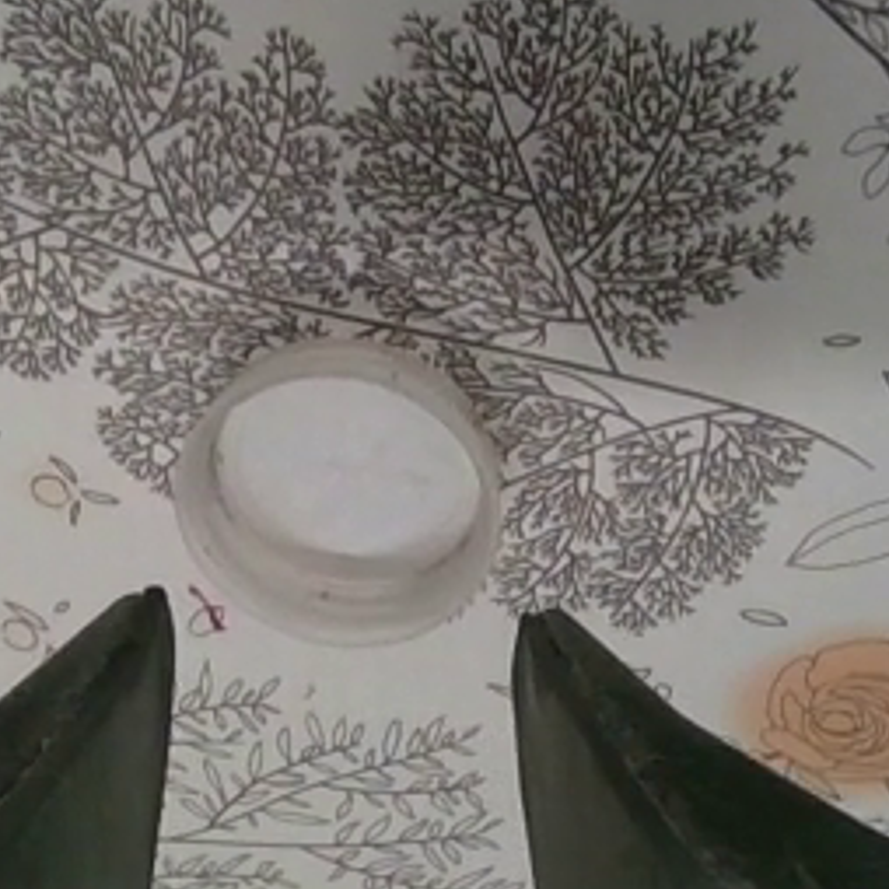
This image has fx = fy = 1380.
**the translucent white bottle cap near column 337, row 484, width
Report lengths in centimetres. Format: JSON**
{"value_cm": 4.3}

